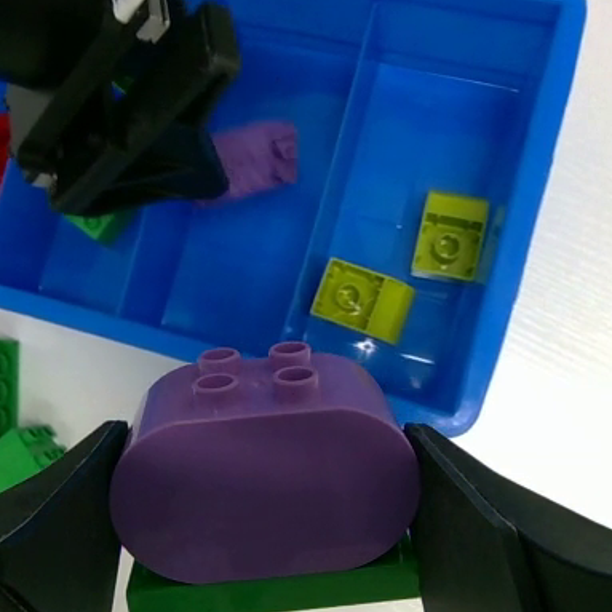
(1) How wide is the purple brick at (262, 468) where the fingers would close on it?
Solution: 5.7 cm
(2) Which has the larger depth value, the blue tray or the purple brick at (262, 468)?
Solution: the blue tray
